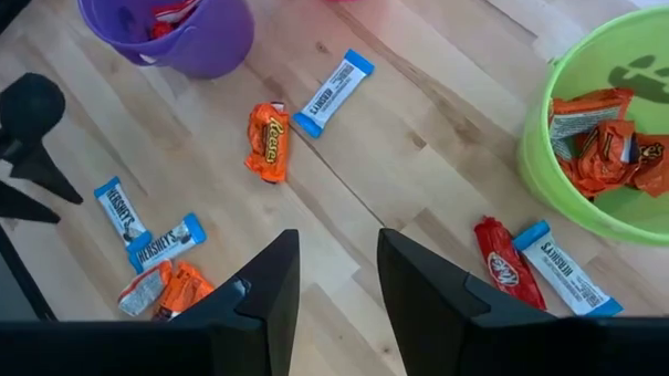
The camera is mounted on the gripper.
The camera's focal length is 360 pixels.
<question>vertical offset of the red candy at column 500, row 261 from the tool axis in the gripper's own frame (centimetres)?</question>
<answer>The gripper should go 11.4 cm down.</answer>
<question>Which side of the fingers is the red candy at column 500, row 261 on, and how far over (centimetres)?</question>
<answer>Roughly 15.2 cm to the right.</answer>
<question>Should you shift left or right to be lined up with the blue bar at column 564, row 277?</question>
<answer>From what I can see, right.</answer>
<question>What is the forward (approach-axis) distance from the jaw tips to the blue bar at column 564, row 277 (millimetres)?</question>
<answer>161 mm in the pointing direction.</answer>
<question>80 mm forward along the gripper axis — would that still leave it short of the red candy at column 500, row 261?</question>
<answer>Yes</answer>
